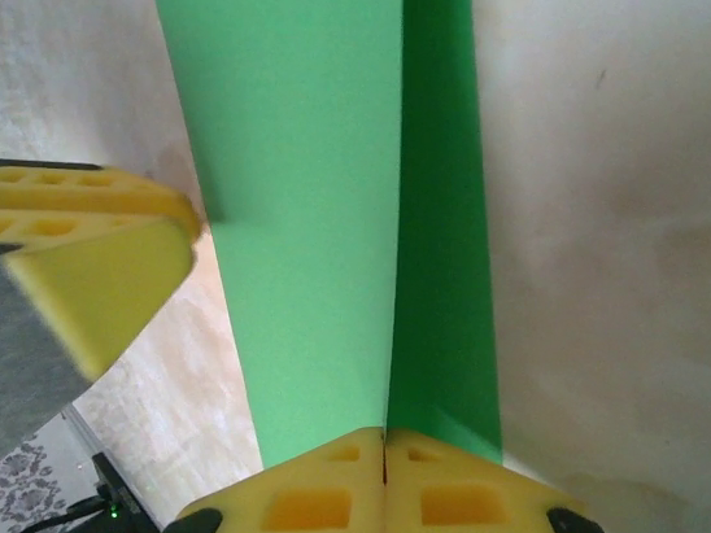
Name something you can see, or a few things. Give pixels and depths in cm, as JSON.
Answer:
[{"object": "sheet", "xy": [314, 204], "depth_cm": 11.2}]

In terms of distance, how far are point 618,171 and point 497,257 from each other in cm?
2.3

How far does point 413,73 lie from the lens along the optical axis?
0.080 m

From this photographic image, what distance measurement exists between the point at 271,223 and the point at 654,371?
0.298ft

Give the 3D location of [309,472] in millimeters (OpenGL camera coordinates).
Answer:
(-7, -30, -74)

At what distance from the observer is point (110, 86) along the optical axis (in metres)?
0.183

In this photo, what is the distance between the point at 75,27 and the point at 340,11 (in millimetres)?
150

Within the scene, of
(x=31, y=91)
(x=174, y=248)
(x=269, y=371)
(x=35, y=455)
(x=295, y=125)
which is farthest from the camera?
(x=35, y=455)

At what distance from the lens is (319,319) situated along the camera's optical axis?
126 millimetres

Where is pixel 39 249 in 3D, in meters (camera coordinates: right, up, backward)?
(-0.064, 0.003, -0.106)

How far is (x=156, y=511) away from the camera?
40.8 centimetres

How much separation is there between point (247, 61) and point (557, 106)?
74 mm

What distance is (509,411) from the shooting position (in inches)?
3.49

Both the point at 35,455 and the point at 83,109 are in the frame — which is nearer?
the point at 83,109

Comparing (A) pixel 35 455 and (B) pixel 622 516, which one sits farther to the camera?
(A) pixel 35 455

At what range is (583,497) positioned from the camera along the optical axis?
0.083 metres

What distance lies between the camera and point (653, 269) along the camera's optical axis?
0.205ft

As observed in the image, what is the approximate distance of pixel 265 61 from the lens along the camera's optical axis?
10.9cm
